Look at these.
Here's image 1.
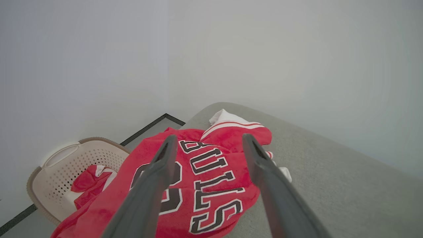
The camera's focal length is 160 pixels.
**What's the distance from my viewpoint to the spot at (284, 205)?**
roughly 5.8 centimeters

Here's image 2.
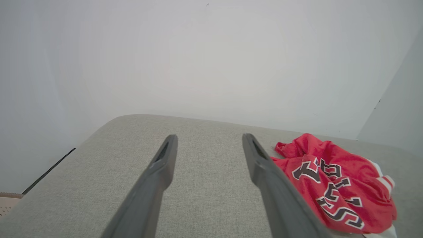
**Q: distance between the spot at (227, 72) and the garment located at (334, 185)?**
roughly 46.7 centimeters

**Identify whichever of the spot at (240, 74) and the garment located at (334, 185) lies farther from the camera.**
the spot at (240, 74)

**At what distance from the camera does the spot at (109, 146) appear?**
roughly 36.7 centimeters

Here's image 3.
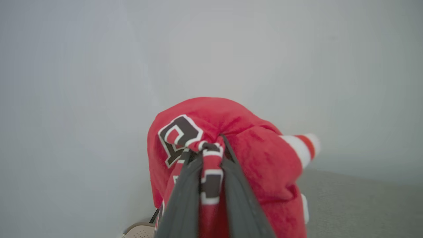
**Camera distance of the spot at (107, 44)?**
roughly 48.8 centimeters

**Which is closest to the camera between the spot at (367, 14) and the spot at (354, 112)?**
the spot at (367, 14)

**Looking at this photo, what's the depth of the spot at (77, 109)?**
roughly 43.6 centimeters

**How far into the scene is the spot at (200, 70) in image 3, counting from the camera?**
roughly 56.9 centimeters

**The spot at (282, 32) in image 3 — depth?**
roughly 40.7 centimeters

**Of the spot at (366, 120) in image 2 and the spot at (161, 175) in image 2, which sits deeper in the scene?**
the spot at (366, 120) in image 2

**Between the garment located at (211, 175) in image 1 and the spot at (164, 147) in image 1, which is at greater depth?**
the garment located at (211, 175) in image 1

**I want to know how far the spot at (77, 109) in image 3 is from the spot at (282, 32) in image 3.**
roughly 57.7 centimeters

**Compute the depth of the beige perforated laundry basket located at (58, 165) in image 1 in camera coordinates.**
roughly 46.7 centimeters

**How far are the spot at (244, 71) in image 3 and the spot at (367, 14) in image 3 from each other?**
roughly 30.2 centimeters

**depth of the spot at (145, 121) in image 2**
roughly 48.9 centimeters

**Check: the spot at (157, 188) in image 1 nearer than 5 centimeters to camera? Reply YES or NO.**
NO

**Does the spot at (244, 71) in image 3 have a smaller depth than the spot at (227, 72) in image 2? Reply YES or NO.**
YES

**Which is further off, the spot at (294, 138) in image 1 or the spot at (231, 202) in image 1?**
the spot at (294, 138) in image 1

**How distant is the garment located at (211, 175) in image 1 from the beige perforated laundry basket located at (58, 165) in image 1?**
roughly 52.2 centimeters

